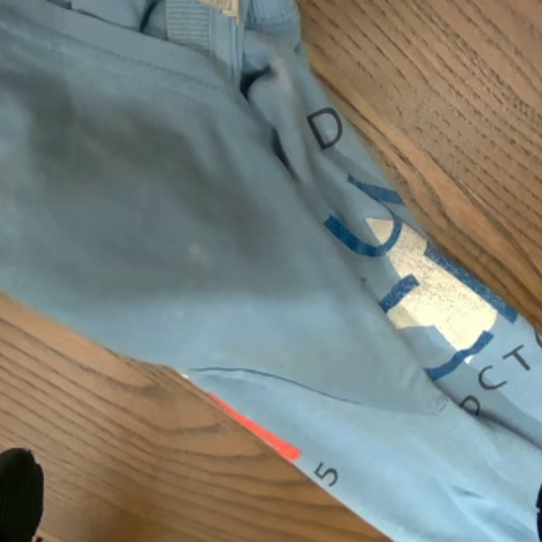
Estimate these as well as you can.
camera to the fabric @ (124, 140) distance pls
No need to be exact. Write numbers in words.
twenty-one centimetres
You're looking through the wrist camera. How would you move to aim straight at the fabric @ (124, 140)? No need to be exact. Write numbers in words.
left seven centimetres, then up four centimetres
